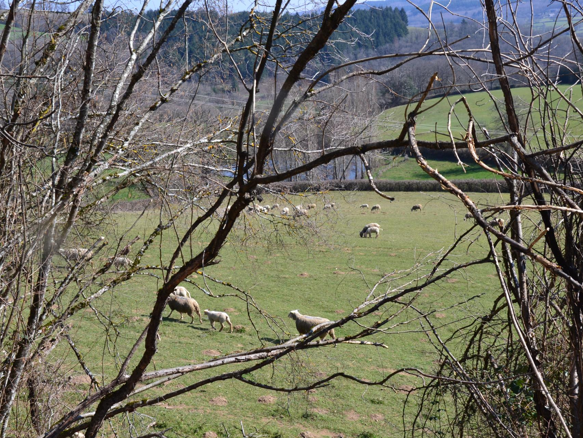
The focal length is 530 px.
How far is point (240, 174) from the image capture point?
2494mm

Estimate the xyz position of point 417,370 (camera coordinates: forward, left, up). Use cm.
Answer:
(305, -73, -87)

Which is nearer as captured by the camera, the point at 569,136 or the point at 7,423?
the point at 569,136

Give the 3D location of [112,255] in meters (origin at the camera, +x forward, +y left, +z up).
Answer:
(8.66, 2.93, -0.59)

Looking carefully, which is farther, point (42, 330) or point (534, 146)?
point (42, 330)

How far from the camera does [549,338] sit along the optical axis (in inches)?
110

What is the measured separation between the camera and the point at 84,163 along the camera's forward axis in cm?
505

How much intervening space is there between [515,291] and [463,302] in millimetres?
851

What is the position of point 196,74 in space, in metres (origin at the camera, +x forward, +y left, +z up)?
(7.63, 1.36, 2.08)

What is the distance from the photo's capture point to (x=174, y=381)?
38.4 feet

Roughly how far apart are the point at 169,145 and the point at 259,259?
16664 mm

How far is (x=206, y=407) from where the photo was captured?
10.6 m

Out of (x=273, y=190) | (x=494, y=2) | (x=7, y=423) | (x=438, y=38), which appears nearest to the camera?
(x=438, y=38)

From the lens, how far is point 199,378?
38.6 feet

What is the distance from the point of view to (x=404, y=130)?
1.64 meters

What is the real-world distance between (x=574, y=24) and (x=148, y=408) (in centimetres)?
1017

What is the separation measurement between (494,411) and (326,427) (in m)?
8.06

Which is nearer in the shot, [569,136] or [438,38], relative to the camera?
[438,38]

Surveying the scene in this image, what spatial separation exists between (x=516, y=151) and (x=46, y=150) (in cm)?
403

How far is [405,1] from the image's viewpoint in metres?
2.05

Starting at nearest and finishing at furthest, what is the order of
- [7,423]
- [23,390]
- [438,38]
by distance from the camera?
[438,38]
[7,423]
[23,390]

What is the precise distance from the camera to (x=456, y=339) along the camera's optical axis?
481 inches

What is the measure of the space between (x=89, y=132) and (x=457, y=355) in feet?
24.7
